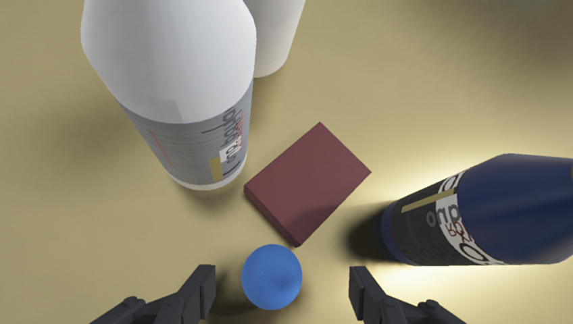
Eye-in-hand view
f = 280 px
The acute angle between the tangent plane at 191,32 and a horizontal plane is 61°.
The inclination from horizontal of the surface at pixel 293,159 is 0°.
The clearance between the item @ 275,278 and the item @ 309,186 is 0.3 inches.
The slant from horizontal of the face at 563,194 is 63°.
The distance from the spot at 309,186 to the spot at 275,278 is 2.8 inches.
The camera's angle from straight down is 23°.
